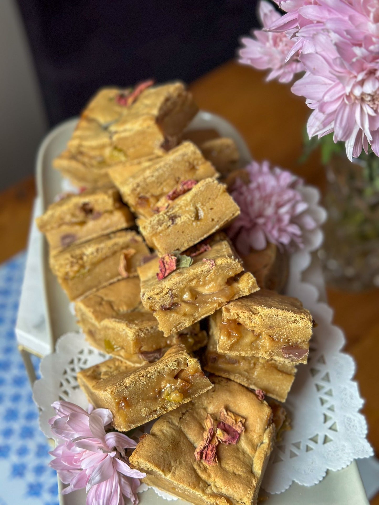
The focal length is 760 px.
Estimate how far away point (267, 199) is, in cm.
52.8
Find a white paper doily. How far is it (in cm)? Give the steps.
Pixel: (306, 401)
Edges: (41, 370), (357, 391)
Apparent size = √((357 − 41)² + (391 − 370)²) = 317 px
True size ≈ 19.5 cm
Depth = focal length × true size ÷ apparent size = 760 × 19.5 ÷ 317 = 46.8 cm
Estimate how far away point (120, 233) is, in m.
0.516
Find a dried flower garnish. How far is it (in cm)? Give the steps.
Pixel: (207, 444)
Edges: (206, 464), (208, 414)
Apparent size = √((208 − 206)² + (464 − 414)²) = 50 px
True size ≈ 2.8 cm
Depth = focal length × true size ÷ apparent size = 760 × 2.8 ÷ 50 = 42.6 cm
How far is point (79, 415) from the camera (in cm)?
43.4
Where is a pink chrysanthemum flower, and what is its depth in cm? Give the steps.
Pixel: (269, 209)
Edges: (265, 246), (266, 161)
Apparent size = √((266 − 265)² + (246 − 161)²) = 85 px
True size ≈ 5.9 cm
Depth = focal length × true size ÷ apparent size = 760 × 5.9 ÷ 85 = 52.8 cm
